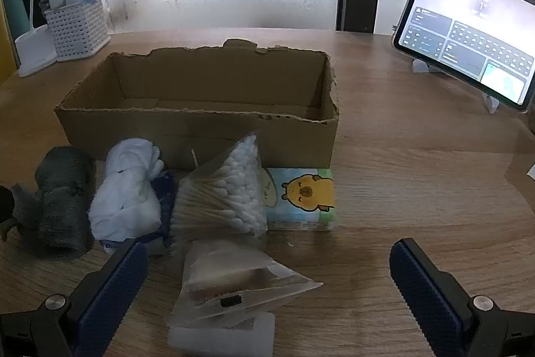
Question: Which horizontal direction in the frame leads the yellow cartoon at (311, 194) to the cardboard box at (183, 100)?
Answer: Left

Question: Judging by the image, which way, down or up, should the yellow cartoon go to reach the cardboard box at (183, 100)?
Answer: Up

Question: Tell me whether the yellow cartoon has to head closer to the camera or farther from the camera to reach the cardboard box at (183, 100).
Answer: Farther

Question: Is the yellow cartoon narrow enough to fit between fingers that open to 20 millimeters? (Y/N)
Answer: N

